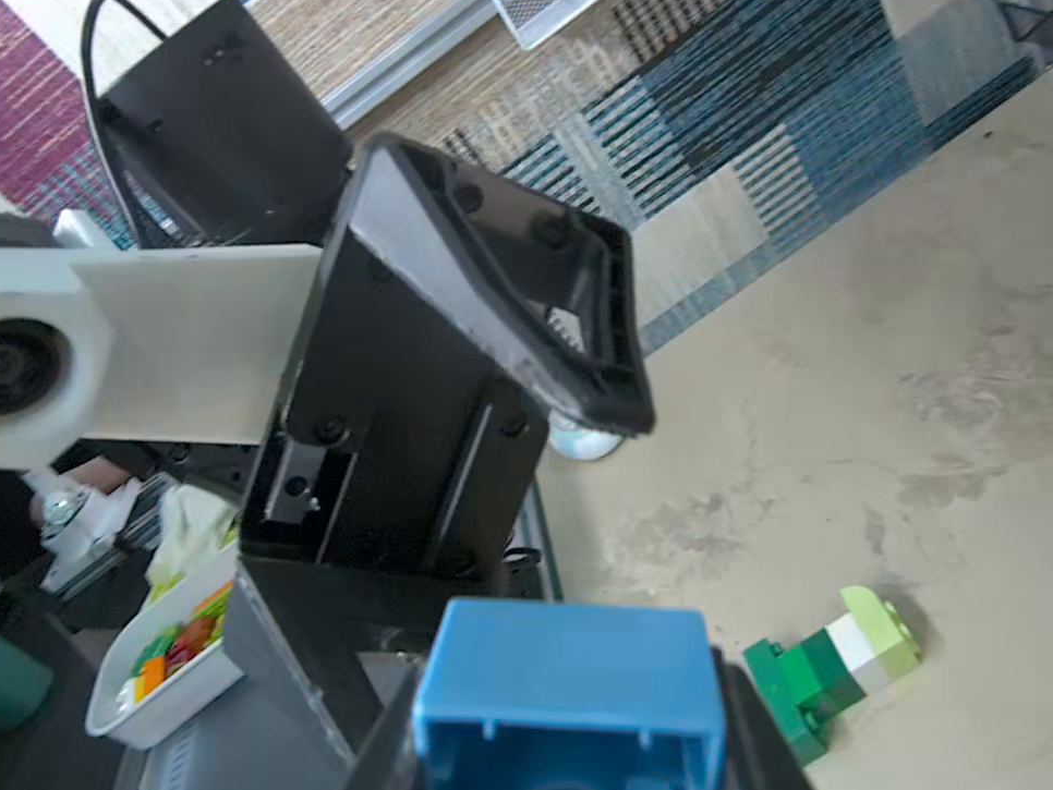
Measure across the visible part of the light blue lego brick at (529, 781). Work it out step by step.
Actual size ≈ 3.0 cm
Edges: (423, 781), (719, 781)
Size in the image = 719 - 423 = 296 px
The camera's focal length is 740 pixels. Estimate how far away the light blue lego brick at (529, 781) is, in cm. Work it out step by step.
Depth = focal length × actual size / size in the image = 740 × 3.0 / 296 = 7.5 cm
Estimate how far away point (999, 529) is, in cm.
48.8
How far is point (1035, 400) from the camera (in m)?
0.54
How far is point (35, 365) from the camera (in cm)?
13.1
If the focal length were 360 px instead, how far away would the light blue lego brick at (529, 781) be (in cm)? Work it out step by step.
Depth = focal length × actual size / size in the image = 360 × 3.0 / 296 = 3.6 cm
